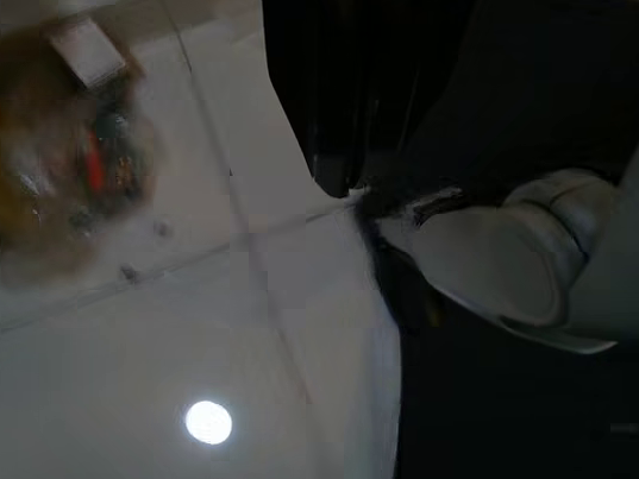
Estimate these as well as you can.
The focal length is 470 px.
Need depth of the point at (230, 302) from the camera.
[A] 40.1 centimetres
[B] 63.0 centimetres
B
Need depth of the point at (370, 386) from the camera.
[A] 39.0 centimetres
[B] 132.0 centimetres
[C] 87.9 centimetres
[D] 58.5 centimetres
D
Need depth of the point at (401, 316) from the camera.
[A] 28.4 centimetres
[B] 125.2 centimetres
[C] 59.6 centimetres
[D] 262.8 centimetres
C
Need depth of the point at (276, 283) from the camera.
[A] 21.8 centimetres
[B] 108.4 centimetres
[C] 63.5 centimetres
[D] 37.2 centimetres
C
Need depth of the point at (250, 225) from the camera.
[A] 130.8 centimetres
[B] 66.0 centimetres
B
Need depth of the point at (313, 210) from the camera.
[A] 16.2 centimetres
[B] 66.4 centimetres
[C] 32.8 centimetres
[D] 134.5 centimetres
B
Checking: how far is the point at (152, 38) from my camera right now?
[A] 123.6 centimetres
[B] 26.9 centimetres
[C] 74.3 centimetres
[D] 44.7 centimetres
C
